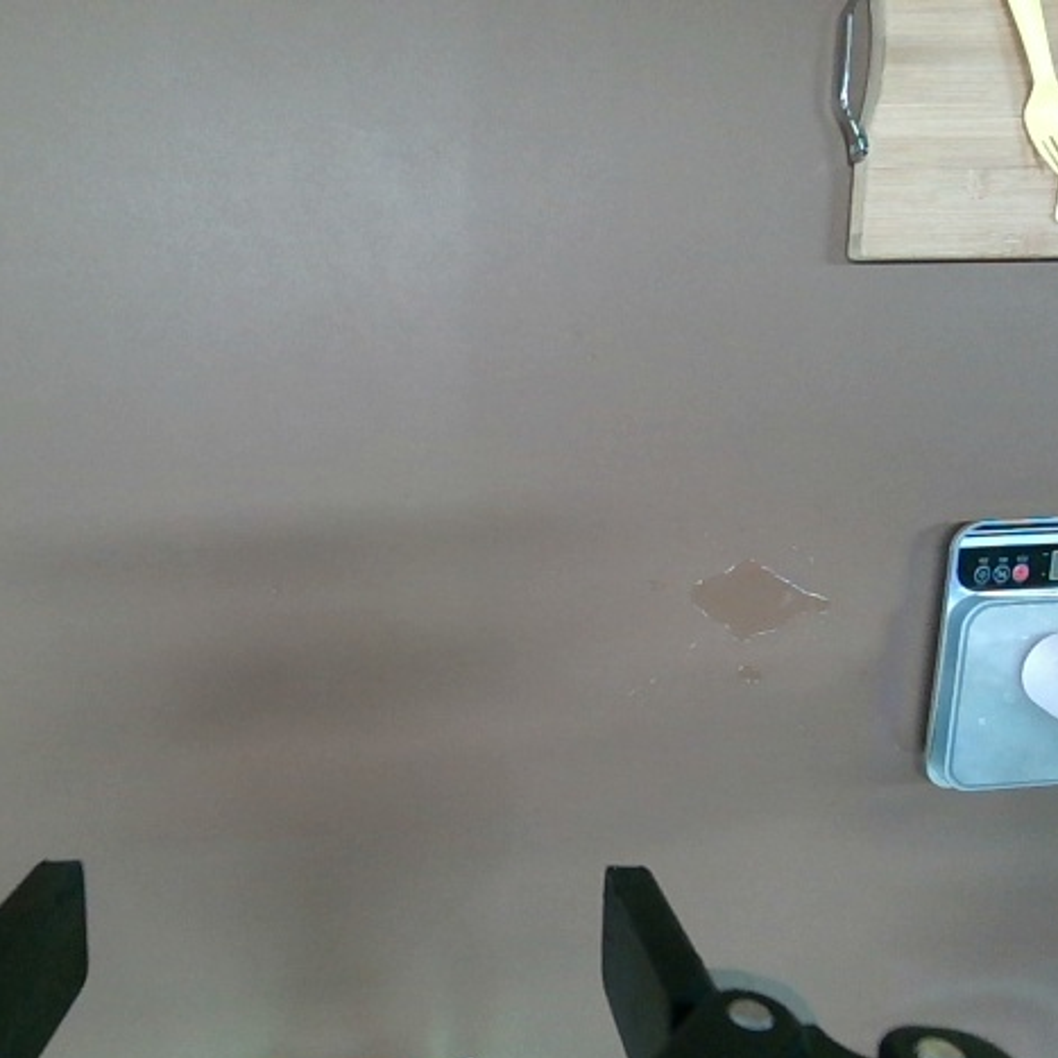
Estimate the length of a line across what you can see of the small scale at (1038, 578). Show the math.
Real span ≈ 19.7 cm
Edge pixels: (1024, 522), (1024, 787)
Apparent span = 787 − 522 = 265 px
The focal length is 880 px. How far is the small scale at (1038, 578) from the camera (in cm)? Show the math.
Depth = focal length × real span ÷ apparent span = 880 × 19.7 ÷ 265 = 65.4 cm
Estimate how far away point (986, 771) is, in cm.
63.5
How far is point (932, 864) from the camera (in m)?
0.689
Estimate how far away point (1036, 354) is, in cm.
60.1
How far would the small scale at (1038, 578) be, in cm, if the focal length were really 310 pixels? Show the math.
Depth = focal length × real span ÷ apparent span = 310 × 19.7 ÷ 265 = 23.0 cm
